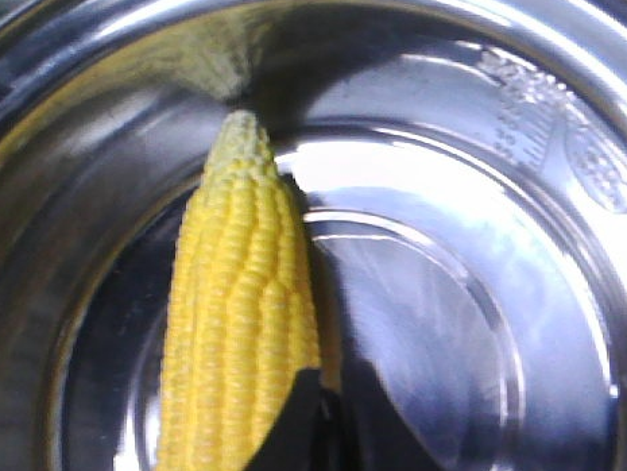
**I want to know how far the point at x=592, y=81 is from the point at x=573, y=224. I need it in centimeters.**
approximately 5.2 cm

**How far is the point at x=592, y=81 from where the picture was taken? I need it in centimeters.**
approximately 15.3 cm

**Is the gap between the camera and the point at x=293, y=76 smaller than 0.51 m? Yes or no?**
yes

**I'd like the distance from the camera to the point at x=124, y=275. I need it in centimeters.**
approximately 22.8 cm

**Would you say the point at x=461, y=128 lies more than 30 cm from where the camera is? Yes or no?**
no

